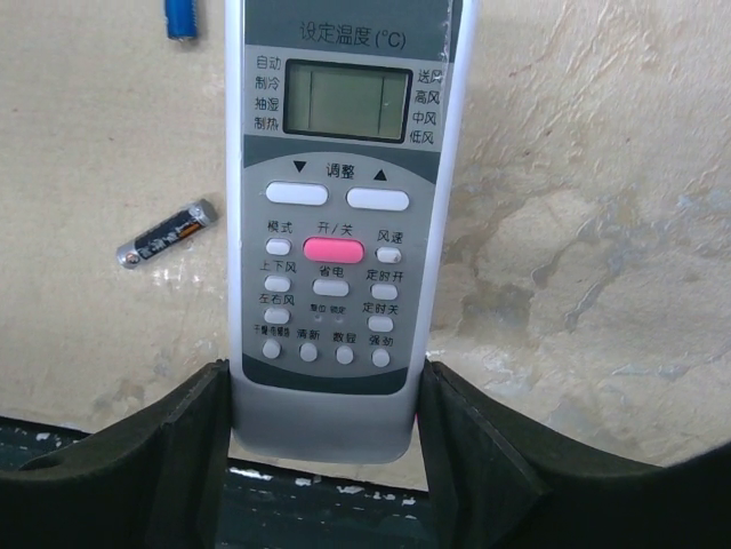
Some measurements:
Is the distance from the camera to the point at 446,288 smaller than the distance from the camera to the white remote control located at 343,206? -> no
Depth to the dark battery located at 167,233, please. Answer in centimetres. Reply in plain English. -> The depth of the dark battery located at 167,233 is 18.3 centimetres.
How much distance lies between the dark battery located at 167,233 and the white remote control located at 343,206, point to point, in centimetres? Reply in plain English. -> Going straight from the dark battery located at 167,233 to the white remote control located at 343,206 covers 9.7 centimetres.
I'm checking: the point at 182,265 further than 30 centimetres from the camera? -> no
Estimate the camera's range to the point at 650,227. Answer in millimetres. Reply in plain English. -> The range from the camera to the point at 650,227 is 177 millimetres.
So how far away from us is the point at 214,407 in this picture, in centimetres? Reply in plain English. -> The distance between the lens and the point at 214,407 is 11.1 centimetres.
